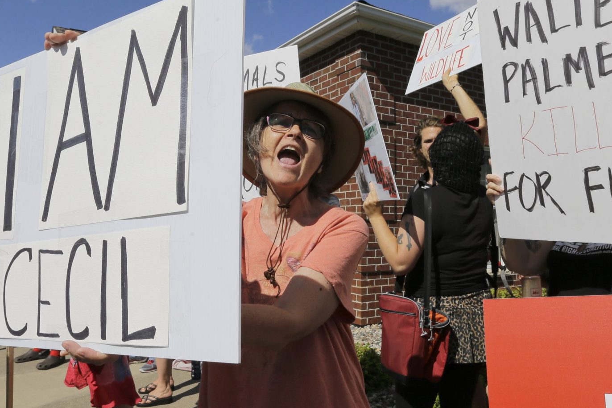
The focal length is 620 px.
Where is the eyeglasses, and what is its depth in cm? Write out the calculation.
Position in the image: (291, 122)
Endpoints: (266, 117), (325, 131)
Apparent size = √((325 - 266)² + (131 - 117)²) = 61 px
Physical size ≈ 13.9 cm
Distance from the camera = focal length × physical size / apparent size = 620 × 13.9 / 61 = 141.3 cm
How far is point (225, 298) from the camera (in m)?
1.001
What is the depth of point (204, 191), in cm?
105.1
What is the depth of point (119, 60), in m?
1.210
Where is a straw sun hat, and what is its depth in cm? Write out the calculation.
Position in the image: (337, 125)
Endpoints: (244, 93), (361, 157)
Apparent size = √((361 - 244)² + (157 - 93)²) = 133 px
Physical size ≈ 31.9 cm
Distance from the camera = focal length × physical size / apparent size = 620 × 31.9 / 133 = 148.7 cm
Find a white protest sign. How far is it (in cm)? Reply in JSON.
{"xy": [113, 187], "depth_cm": 116.3}
